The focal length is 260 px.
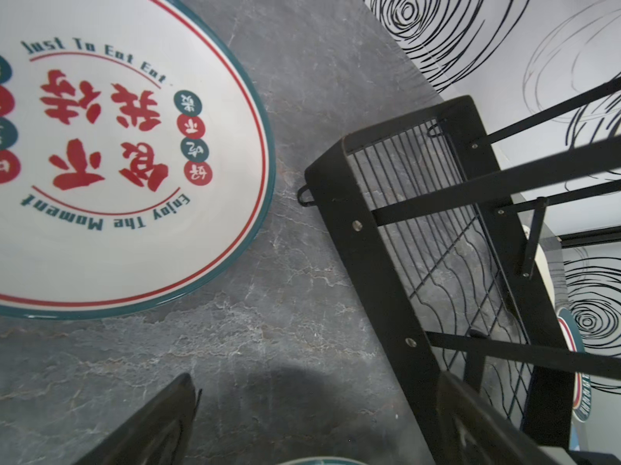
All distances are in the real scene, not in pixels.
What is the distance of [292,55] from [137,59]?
0.14 meters

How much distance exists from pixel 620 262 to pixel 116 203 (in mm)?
1032

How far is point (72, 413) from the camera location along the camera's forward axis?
0.14 metres

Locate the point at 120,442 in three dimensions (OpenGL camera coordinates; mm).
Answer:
(-46, -48, -64)

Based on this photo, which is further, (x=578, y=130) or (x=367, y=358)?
(x=578, y=130)

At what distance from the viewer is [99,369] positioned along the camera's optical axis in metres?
0.14

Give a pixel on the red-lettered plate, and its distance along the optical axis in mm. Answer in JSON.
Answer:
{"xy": [89, 160], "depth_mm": 155}

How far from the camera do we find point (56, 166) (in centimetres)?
14.7

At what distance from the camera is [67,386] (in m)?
0.14

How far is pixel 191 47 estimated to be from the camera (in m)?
0.19

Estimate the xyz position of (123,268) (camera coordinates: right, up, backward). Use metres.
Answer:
(-0.103, -0.019, -0.147)

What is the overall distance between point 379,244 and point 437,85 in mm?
435

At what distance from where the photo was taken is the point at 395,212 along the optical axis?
17.0cm

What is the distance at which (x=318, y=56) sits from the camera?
0.951 feet

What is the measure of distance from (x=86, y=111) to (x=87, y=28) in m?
0.05

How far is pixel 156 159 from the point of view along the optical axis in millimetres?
175

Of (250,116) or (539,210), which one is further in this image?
(539,210)

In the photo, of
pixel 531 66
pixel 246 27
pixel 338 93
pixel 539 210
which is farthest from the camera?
pixel 531 66
